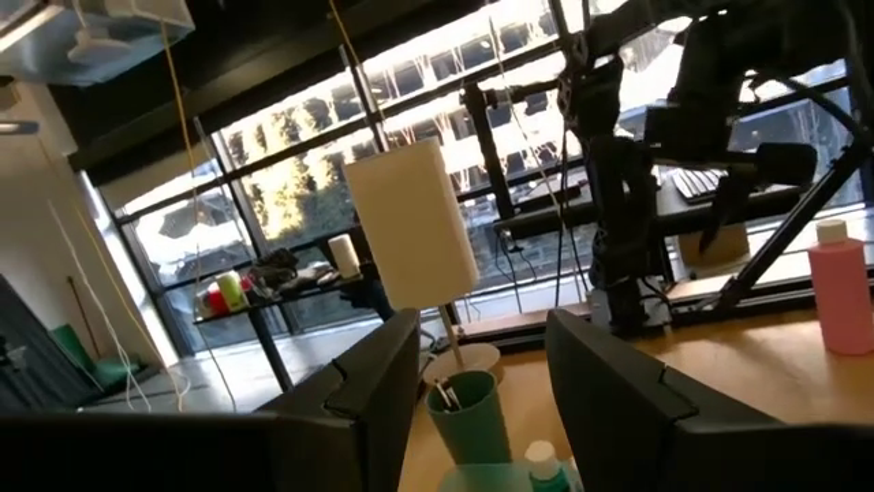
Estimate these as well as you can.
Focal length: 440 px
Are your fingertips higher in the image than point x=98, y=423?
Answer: Yes.
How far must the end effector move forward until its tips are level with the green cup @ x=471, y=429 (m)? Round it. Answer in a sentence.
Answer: Ignoring sideways offset, the green cup @ x=471, y=429 is ahead of the fingertips along the approach axis by 0.28 m.
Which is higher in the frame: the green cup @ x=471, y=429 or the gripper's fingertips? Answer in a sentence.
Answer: The gripper's fingertips are higher in the frame.
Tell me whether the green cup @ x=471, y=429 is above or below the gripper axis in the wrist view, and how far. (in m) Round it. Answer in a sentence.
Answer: In end-effector coordinates, the vertical delta from the gripper's pointing axis to the green cup @ x=471, y=429 is 0.29 m down.
